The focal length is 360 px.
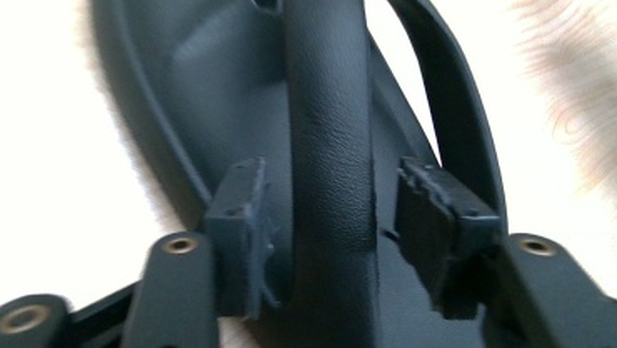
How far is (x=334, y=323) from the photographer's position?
0.10 meters

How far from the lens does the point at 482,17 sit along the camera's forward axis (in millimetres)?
263

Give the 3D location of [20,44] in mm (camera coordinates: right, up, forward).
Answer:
(-99, 45, 121)

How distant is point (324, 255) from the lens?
0.10 metres

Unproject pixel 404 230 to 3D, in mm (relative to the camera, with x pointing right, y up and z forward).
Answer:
(26, -16, 100)

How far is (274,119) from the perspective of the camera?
0.480 feet

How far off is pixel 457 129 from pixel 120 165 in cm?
12.8

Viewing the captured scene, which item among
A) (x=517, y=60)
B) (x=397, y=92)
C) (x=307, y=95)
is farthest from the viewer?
(x=517, y=60)

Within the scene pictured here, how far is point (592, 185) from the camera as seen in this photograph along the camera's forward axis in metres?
0.27

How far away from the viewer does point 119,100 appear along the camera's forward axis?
0.12 meters

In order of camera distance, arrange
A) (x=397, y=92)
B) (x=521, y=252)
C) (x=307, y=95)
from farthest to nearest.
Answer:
(x=397, y=92) → (x=307, y=95) → (x=521, y=252)

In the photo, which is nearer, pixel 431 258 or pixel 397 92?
pixel 431 258

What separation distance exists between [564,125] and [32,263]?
330 millimetres

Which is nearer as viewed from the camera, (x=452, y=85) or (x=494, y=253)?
(x=494, y=253)

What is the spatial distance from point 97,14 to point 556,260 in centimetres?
15.0

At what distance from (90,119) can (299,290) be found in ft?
0.31

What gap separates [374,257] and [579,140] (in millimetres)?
271

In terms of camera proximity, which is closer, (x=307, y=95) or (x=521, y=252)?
(x=521, y=252)

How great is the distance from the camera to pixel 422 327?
0.535 ft

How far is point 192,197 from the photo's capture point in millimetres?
107

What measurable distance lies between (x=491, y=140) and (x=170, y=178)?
118 millimetres

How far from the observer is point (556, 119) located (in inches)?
10.74

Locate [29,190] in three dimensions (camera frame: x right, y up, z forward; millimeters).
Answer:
(-89, -5, 111)
